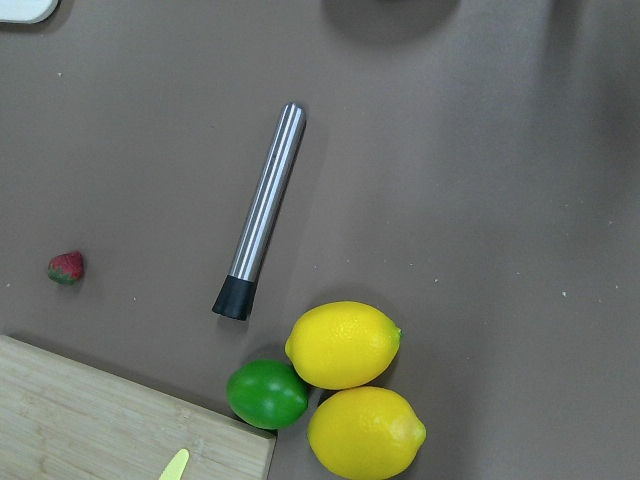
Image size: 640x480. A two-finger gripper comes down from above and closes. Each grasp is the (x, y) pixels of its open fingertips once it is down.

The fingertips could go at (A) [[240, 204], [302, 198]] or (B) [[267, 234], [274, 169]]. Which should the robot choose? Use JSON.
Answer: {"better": "A", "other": "too_narrow"}

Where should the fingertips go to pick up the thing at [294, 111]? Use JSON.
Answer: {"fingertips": [[246, 205], [288, 215]]}

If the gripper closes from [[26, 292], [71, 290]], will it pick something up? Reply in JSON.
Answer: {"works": false, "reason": "finger_hits_object"}

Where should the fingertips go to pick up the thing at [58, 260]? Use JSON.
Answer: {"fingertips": [[57, 300], [91, 238]]}

